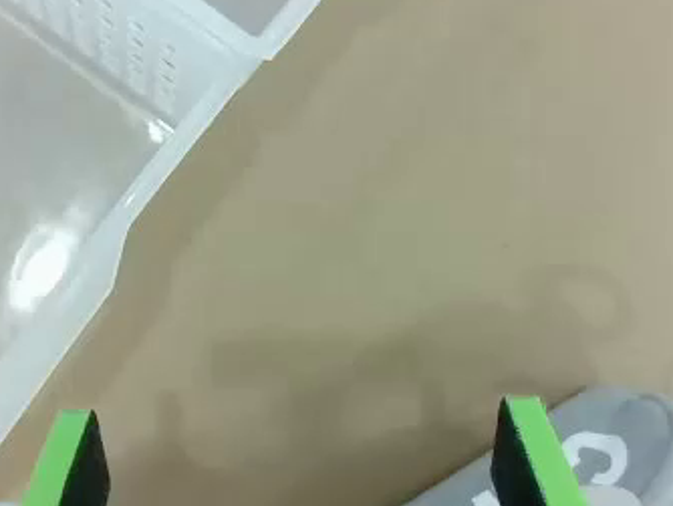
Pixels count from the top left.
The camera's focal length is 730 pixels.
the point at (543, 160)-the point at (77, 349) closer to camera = point at (77, 349)
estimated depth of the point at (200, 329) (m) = 0.257
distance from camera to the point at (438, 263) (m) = 0.278
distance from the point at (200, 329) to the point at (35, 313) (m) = 0.060
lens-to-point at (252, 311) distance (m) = 0.262
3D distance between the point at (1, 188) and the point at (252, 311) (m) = 0.102
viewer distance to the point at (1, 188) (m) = 0.245
